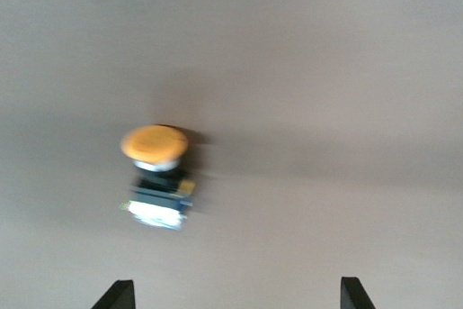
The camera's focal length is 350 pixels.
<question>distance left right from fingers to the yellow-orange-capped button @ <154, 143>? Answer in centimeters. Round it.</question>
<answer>Something like 6 cm left.</answer>
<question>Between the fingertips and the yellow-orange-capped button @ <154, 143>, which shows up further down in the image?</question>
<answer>The fingertips are further down in the image.</answer>
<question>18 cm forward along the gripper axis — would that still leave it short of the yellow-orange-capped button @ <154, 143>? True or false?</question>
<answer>false</answer>
